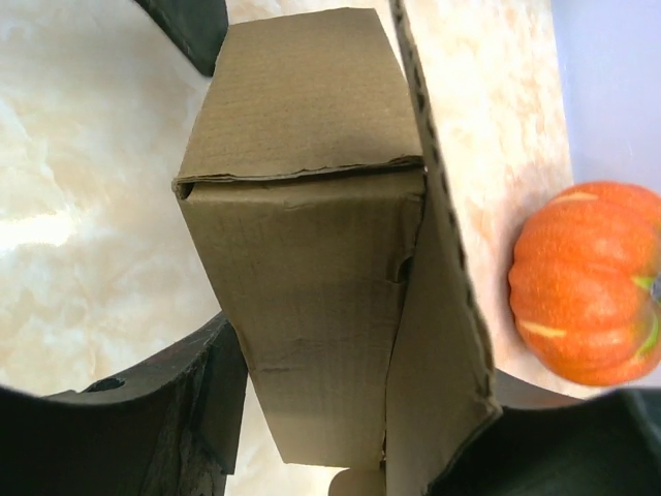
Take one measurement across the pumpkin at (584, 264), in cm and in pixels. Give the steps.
Actual size ≈ 21.4 cm
Opposite edges: (584, 184), (584, 384)
Size in pixels = 384 - 184 = 200 px
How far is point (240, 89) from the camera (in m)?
0.097
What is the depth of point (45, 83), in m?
0.212
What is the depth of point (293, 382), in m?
0.129
